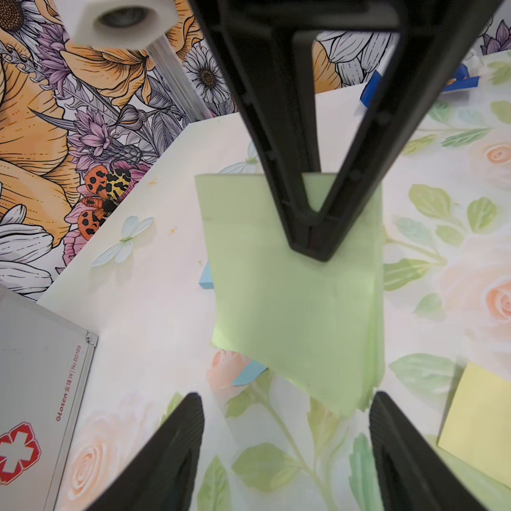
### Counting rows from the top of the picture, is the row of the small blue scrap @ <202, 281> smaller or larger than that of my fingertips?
Smaller

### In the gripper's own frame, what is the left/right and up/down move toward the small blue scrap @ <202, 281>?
10.0 cm to the left / 9.5 cm down

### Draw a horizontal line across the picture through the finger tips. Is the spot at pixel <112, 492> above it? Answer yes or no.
No

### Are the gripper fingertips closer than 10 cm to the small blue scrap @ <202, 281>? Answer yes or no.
No

